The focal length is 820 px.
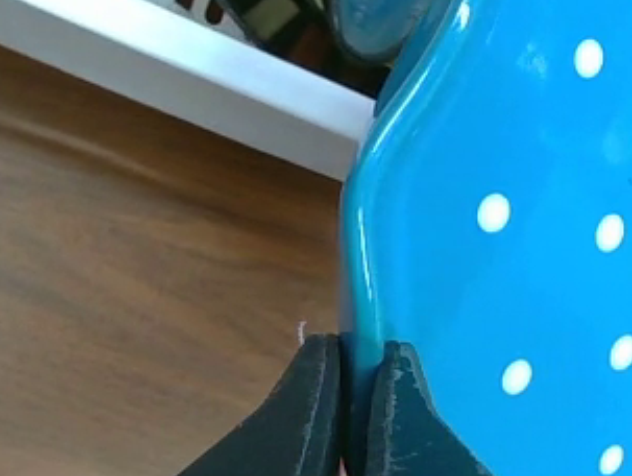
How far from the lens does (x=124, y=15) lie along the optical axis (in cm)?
20.8

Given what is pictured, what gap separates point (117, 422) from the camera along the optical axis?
36.5cm

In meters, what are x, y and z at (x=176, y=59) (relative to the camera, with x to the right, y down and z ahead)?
(-0.035, -0.046, 0.212)

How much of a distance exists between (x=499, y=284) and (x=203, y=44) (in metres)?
0.10

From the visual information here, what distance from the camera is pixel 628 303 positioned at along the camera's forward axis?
6.92 inches

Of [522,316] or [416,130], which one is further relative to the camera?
[522,316]

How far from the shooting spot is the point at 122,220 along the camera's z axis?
37.0 centimetres

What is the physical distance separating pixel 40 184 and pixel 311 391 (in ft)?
0.91

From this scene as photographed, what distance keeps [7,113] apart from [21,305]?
0.267 ft

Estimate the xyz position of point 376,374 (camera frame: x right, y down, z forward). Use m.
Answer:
(0.009, 0.021, 0.123)

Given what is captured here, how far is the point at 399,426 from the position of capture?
0.10m

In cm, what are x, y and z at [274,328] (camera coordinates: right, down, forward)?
(-1.9, 4.2, 38.8)

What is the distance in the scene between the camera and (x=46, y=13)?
205 millimetres

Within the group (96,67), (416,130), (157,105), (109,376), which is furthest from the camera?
(109,376)

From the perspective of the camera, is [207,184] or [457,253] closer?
[457,253]

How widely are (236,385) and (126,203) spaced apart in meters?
0.10

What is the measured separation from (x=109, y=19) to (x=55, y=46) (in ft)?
0.31

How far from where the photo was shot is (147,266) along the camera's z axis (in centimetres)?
37.2

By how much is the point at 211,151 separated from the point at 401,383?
0.28 metres

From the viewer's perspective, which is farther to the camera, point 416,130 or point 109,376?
point 109,376

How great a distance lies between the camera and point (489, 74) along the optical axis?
0.14 metres

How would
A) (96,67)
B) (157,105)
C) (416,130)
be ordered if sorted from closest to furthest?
1. (416,130)
2. (96,67)
3. (157,105)

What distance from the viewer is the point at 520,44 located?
146 millimetres
